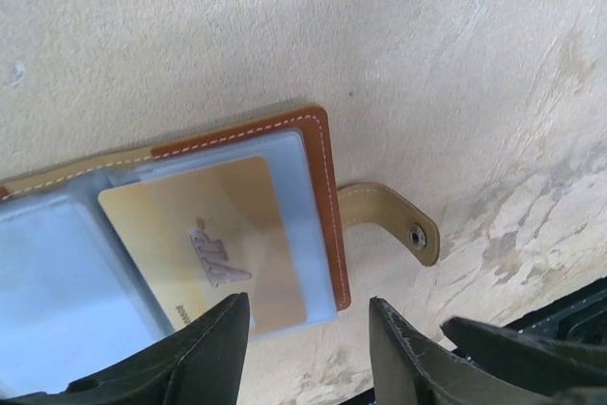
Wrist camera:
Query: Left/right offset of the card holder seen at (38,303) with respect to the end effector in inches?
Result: left by 3.5 inches
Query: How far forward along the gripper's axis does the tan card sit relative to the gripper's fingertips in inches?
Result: 0.7 inches
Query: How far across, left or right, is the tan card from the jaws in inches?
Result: left by 1.5 inches
